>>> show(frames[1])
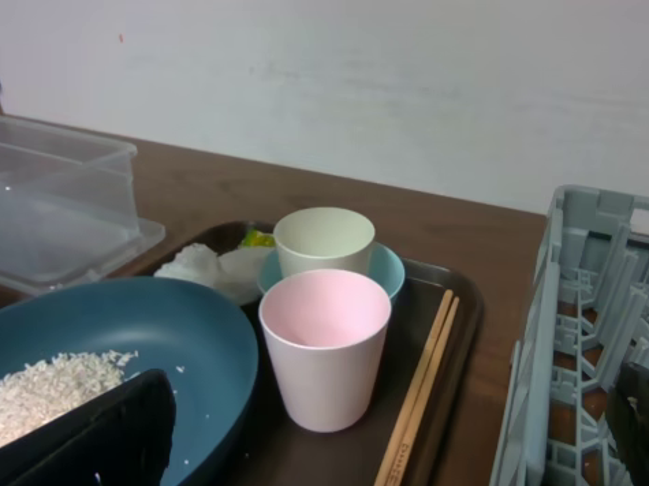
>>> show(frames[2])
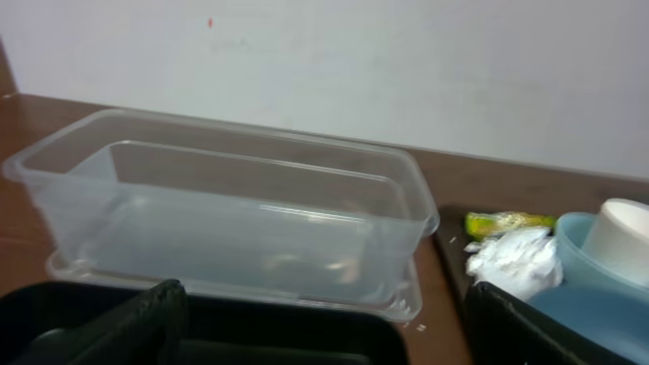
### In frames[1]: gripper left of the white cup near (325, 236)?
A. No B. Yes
A. No

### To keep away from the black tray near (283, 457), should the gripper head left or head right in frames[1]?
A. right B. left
A. right

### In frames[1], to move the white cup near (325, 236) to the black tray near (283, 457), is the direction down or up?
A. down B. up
A. down

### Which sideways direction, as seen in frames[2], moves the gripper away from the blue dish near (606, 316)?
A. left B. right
A. left

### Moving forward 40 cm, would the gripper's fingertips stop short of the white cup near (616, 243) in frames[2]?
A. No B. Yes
A. No

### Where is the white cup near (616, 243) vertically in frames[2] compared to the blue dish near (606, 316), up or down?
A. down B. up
B. up

